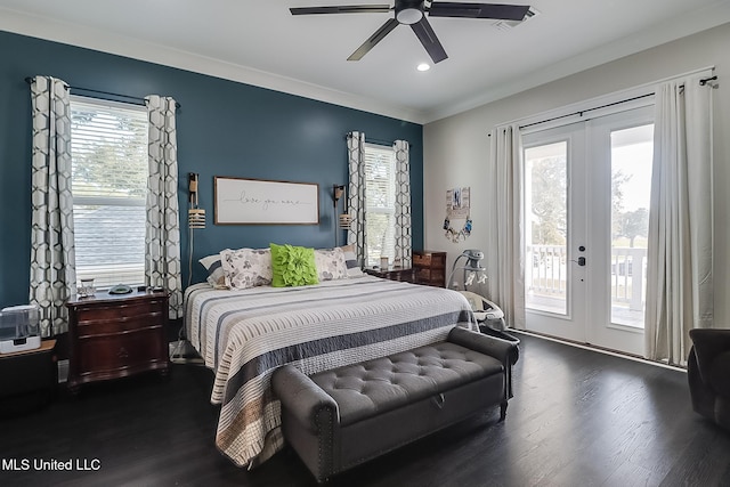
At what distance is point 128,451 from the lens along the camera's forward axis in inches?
80.2

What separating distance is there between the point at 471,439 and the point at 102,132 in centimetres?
378

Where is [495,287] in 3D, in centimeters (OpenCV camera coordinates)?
(161, 55, 448)

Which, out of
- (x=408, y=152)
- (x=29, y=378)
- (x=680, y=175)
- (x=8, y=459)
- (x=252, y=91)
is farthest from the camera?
(x=408, y=152)

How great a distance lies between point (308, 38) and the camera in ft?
10.7

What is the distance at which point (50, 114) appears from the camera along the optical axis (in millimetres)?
2893

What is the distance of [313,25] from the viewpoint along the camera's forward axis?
3.04 metres

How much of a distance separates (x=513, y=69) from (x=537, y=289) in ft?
8.10

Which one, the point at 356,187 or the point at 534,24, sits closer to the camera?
the point at 534,24

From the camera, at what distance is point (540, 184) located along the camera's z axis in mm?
4184

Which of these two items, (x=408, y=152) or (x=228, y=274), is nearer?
(x=228, y=274)

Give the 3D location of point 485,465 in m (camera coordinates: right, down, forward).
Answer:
(0.63, 1.16, 1.90)

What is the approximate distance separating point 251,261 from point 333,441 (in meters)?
2.11

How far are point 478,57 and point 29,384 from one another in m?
4.57

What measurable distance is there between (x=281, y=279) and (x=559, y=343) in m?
2.98

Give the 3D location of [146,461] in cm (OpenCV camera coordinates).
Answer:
(-117, 116, 194)

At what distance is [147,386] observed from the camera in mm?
2920

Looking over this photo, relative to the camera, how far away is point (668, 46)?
3.12 meters

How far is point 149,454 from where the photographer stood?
6.57ft

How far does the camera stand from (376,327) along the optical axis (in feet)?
7.95

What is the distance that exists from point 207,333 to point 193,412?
21.0 inches

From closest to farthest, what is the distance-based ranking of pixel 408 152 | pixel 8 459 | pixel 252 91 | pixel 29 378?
pixel 8 459
pixel 29 378
pixel 252 91
pixel 408 152

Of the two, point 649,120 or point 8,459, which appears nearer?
point 8,459
